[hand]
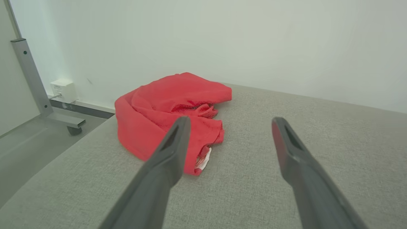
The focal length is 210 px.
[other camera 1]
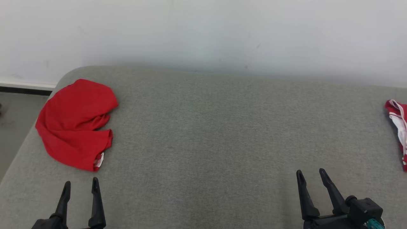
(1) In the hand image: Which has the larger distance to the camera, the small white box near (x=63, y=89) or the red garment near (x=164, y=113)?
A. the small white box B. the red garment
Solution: A
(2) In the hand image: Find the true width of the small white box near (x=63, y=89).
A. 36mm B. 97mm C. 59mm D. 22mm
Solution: B
